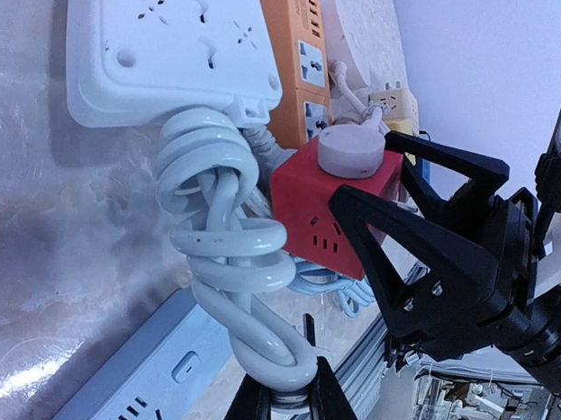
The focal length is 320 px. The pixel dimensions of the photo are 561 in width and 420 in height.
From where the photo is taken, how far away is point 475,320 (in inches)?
4.26

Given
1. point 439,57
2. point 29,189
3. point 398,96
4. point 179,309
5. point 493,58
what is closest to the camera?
point 29,189

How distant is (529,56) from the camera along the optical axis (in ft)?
1.57

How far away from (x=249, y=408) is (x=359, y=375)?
15.50 inches

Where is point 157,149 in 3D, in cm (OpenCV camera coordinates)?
(-6.7, -3.3, 16.3)

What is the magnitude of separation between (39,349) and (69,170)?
0.280 feet

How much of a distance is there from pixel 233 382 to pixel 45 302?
5.70 inches

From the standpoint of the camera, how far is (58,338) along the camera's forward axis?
0.380ft

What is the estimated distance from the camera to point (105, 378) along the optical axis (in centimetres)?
12.3

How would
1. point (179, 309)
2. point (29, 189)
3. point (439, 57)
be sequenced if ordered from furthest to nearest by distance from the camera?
point (439, 57) > point (179, 309) > point (29, 189)

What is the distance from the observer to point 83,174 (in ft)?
0.43

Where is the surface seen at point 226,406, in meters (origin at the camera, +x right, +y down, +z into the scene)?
(-0.040, 0.143, 0.200)

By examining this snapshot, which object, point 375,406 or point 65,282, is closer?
point 65,282

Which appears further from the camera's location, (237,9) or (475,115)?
(475,115)

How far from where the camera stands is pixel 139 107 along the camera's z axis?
0.09 meters

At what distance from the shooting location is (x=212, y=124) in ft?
0.32

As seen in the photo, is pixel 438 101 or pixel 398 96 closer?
pixel 398 96

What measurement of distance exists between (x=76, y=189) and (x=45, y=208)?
0.02 meters

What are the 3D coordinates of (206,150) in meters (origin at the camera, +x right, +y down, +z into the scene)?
(-0.021, -0.017, 0.089)

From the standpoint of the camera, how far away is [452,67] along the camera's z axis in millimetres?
592

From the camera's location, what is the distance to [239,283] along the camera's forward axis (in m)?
0.08

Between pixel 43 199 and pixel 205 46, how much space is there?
0.10 metres

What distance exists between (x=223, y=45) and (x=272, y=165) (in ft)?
0.28
